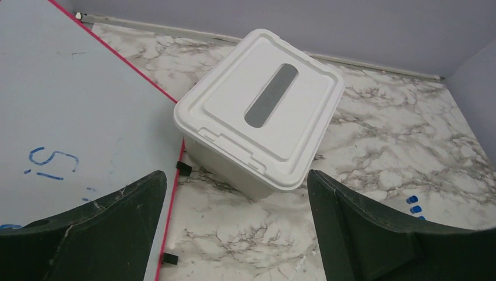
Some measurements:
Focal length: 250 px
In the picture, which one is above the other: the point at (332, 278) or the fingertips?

The fingertips.

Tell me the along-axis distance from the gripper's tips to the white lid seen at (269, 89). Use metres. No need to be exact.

0.26 metres.

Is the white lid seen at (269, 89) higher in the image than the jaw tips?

Yes.

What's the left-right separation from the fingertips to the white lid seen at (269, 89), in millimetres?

Right 41 millimetres.

